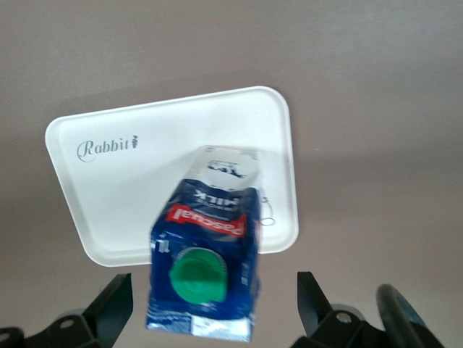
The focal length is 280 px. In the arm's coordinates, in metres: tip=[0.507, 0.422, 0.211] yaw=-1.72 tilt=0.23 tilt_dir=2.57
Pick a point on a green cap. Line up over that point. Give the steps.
Green cap: at (202, 276)
Where the gripper would land: (214, 277)
Gap right in the image ≈ -0.007 m
Gap up in the image ≈ 0.001 m
Image right, in the arm's axes = (cos(yaw), sin(yaw)) = (cos(-1.72), sin(-1.72)) = (-0.149, -0.989)
Image up, in the arm's axes = (-sin(yaw), cos(yaw)) = (0.989, -0.149)
Move = gap right × image right + gap up × image up = -0.007 × (-0.149, -0.989) + 0.001 × (0.989, -0.149) = (0.002, 0.007) m
New position = tip + move = (0.507, 0.422) + (0.002, 0.007) = (0.509, 0.429) m
Distance to move = √(0.002² + 0.007²) = 0.007 m
Lined up to begin with (within 0.02 m)? 0.007 < 0.02, so yes
